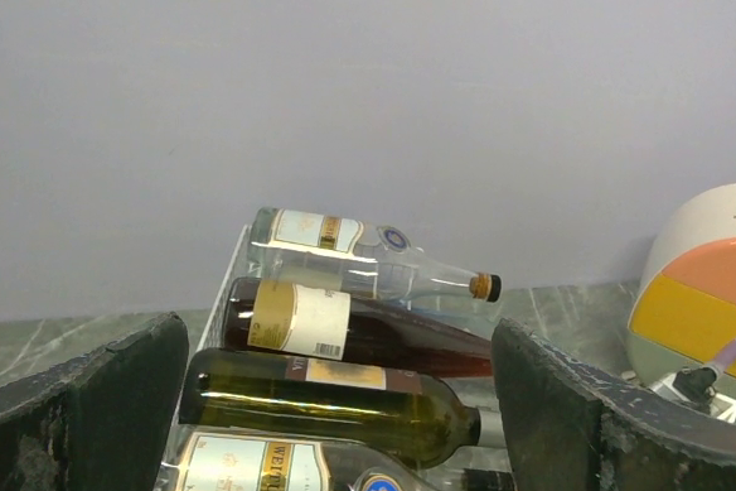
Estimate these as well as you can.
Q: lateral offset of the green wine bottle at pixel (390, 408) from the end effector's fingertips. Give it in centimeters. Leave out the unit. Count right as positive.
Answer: 2.7
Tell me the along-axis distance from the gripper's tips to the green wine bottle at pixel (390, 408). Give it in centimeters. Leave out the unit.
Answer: 9.0
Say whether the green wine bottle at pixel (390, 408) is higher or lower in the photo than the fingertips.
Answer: lower
